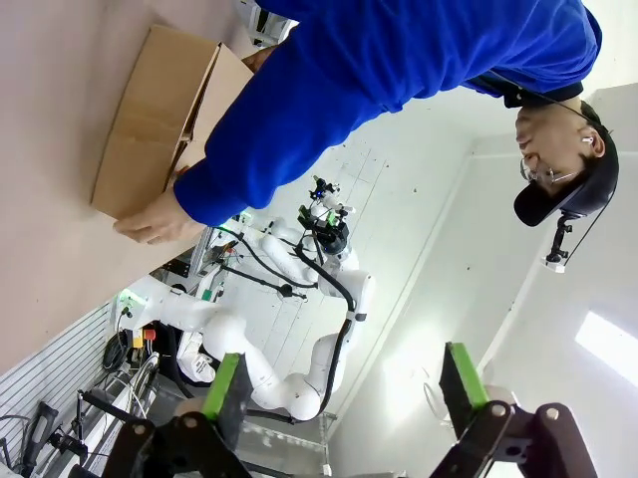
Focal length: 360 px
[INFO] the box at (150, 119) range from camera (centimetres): 38
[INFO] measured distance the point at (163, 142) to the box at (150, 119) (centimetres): 3
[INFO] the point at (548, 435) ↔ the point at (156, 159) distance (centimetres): 43
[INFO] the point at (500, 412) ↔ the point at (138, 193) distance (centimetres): 43
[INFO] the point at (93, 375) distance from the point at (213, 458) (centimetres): 104
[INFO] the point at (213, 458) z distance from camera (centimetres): 8
